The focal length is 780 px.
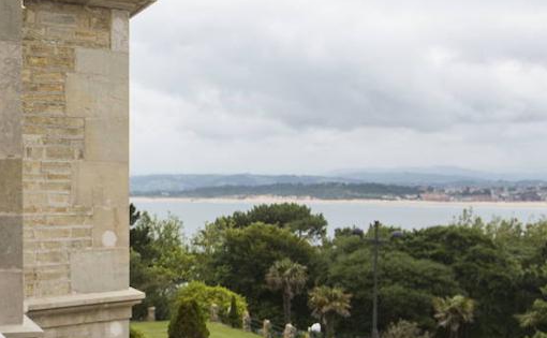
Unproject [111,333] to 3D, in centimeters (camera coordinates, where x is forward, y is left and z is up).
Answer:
(896, 192, -195)

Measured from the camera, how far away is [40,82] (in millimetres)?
8370

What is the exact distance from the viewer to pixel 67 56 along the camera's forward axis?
8567mm

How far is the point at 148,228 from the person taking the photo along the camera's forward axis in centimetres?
4971

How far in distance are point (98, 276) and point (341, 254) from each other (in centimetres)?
3833

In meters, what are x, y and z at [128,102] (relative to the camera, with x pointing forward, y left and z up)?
(8.99, 1.70, 0.78)

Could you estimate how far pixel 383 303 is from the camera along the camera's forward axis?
137 ft

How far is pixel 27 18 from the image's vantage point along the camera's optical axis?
8.31 metres

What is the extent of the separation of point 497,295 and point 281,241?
462 inches

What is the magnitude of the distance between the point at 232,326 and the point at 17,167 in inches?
1356

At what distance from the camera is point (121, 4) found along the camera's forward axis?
29.5ft

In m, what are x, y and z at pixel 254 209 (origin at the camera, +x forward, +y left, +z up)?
(58.94, 1.55, -3.07)

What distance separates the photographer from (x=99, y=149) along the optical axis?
878 cm

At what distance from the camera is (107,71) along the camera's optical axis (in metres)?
8.88

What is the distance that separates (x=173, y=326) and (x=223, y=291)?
25990 mm

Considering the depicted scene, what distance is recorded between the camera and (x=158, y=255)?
162 feet

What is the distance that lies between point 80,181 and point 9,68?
3.30 m

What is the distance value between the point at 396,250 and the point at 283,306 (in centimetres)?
696
